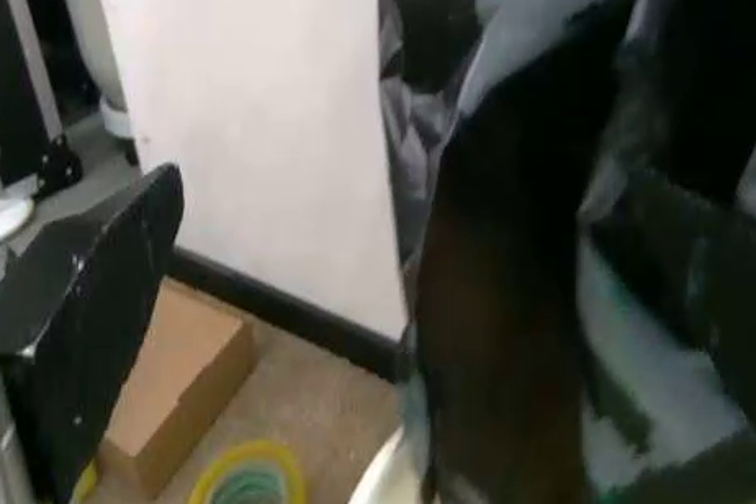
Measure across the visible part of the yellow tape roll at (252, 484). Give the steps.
Physical size ≈ 11.6 cm
Edge pixels: (197, 484), (305, 484)
Apparent size = 305 - 197 = 108 px
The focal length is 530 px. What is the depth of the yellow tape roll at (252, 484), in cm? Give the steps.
Distance = focal length × physical size / apparent size = 530 × 11.6 / 108 = 56.9 cm
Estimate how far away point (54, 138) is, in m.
1.162
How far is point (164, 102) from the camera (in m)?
0.758
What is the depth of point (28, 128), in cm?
112.0
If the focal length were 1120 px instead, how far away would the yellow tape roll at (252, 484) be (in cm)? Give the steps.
Distance = focal length × physical size / apparent size = 1120 × 11.6 / 108 = 120.3 cm
